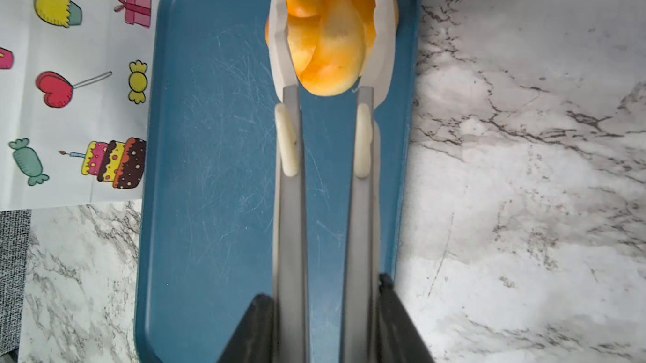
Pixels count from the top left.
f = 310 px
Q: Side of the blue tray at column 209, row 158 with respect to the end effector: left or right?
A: Left, no doubt.
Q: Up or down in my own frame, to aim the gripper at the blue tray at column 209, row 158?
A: Move down.
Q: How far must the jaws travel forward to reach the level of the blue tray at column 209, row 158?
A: Approx. 19.0 centimetres.
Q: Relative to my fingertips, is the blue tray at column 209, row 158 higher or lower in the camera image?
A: The blue tray at column 209, row 158 is higher in the camera image.
